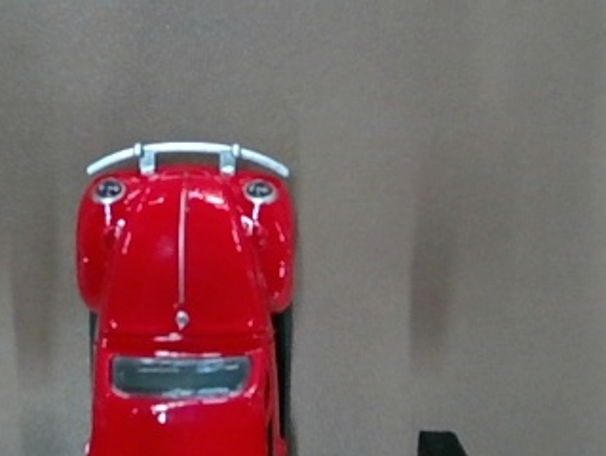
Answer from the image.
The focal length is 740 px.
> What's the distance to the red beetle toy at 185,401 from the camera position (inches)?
It's 5.6 in away.
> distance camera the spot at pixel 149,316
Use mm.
142 mm or so.
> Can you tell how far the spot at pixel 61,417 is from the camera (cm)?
Its depth is about 17.3 cm.
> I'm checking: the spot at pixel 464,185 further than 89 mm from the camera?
Yes
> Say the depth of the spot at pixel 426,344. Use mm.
The spot at pixel 426,344 sits about 178 mm away.
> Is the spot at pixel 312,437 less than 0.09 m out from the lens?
No
